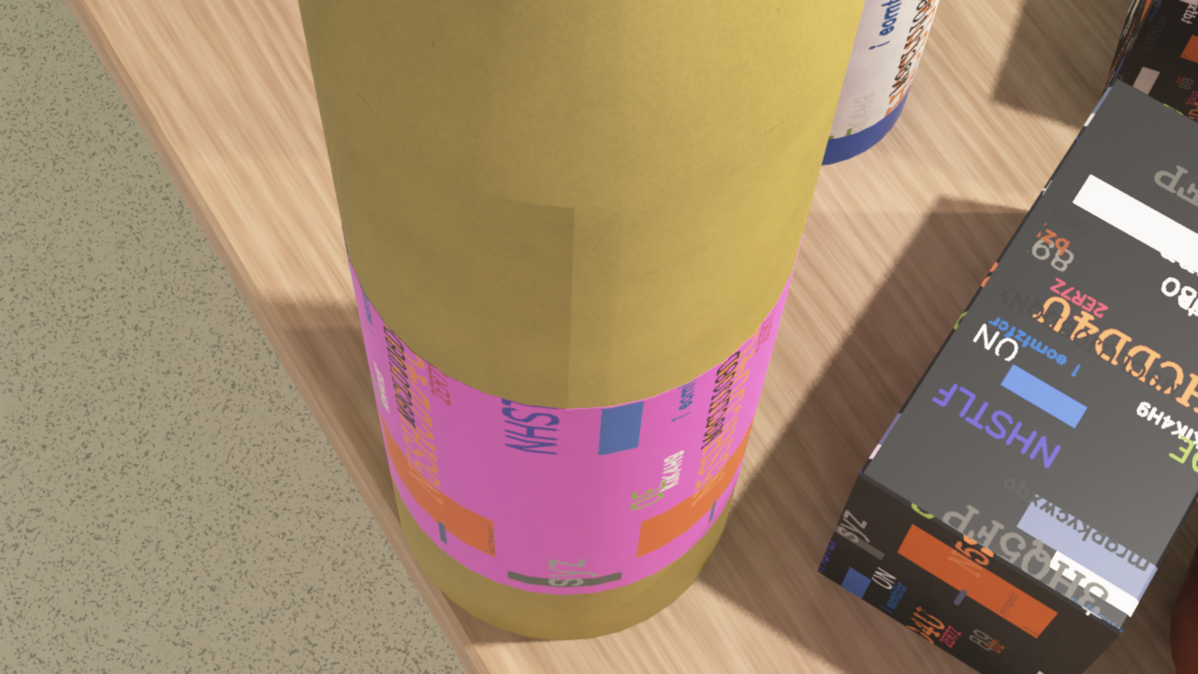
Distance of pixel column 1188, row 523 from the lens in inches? 20.3 inches
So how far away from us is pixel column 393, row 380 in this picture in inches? 15.3 inches
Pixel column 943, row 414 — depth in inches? 17.6 inches
